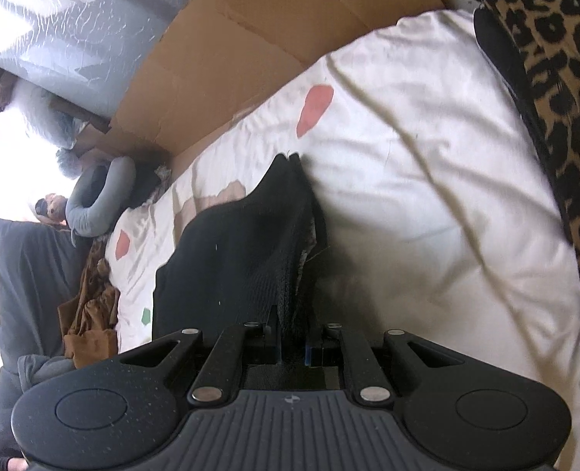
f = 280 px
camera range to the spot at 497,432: 36 mm
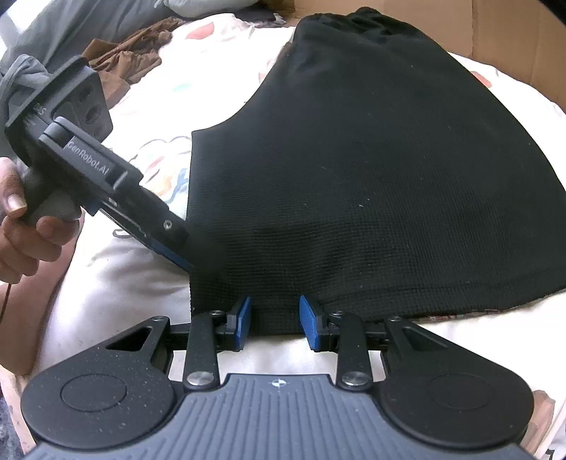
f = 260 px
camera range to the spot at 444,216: 165 mm
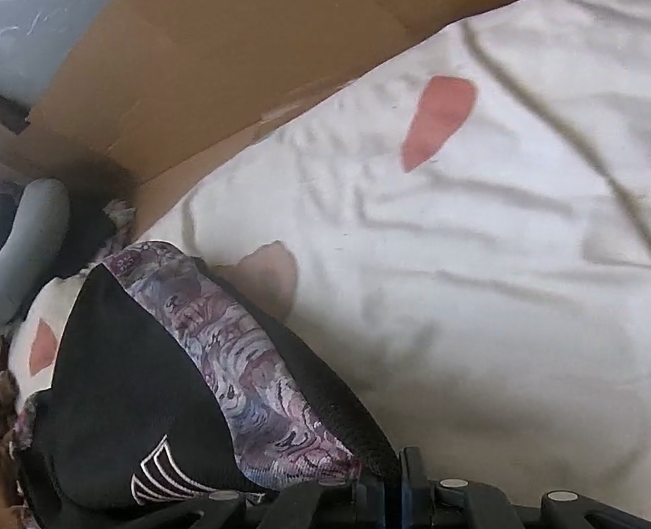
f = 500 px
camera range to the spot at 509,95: 280 mm
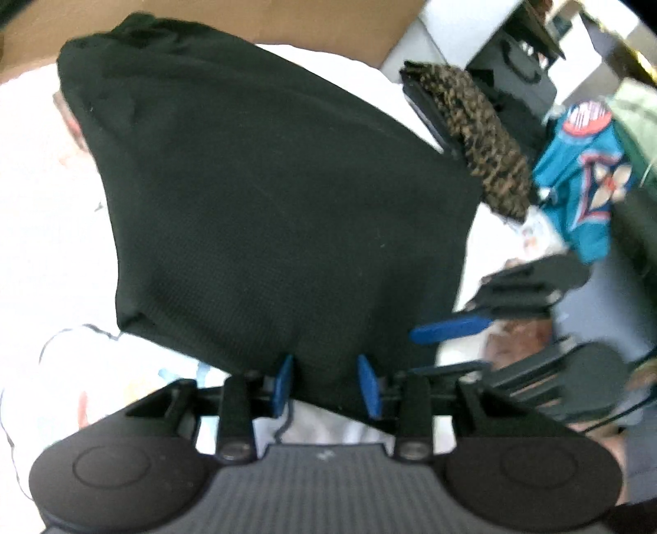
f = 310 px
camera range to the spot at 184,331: 156 mm
